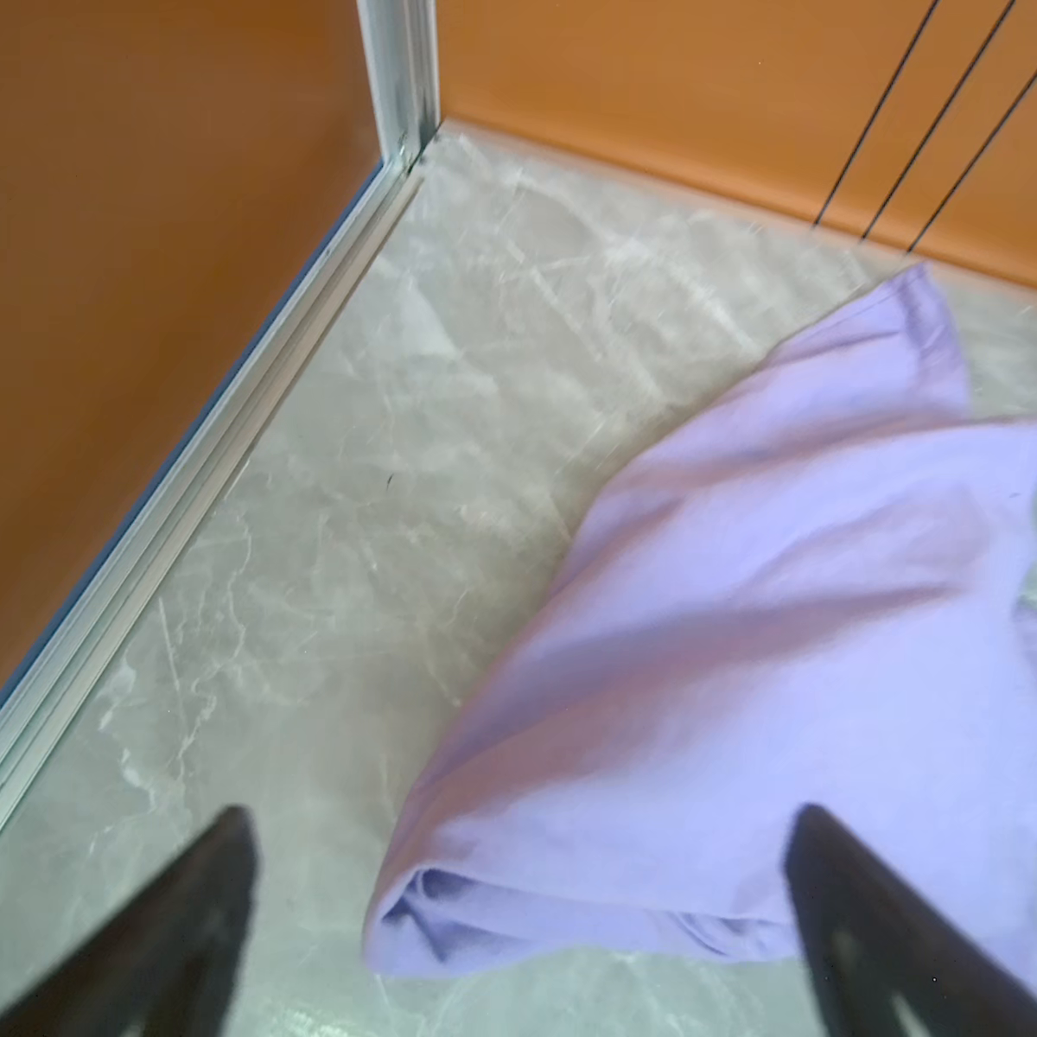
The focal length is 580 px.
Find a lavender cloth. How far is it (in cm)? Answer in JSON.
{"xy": [785, 642], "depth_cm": 23.3}
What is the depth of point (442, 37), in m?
0.445
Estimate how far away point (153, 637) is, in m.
0.276
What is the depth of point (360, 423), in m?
0.334
